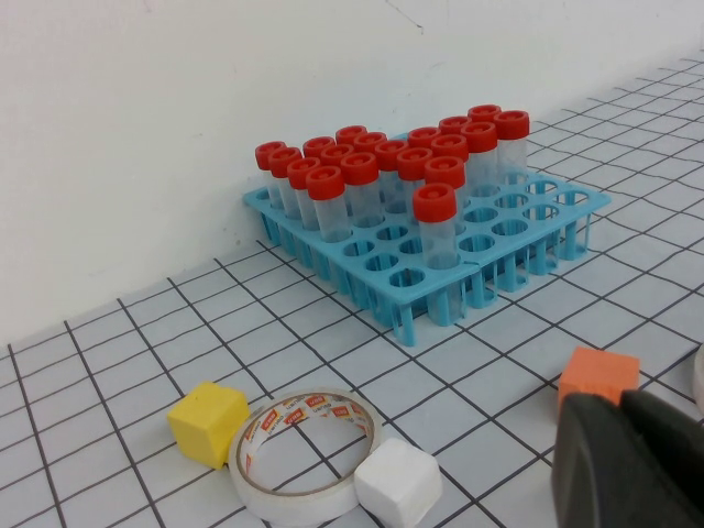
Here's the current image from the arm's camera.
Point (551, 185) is 5 cm above the table.
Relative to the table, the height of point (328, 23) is 19 cm.
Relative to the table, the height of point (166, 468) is 0 cm.
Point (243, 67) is 17 cm above the table.
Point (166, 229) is 5 cm above the table.
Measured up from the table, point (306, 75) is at 15 cm.
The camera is 29 cm above the table.
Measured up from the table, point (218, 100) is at 15 cm.
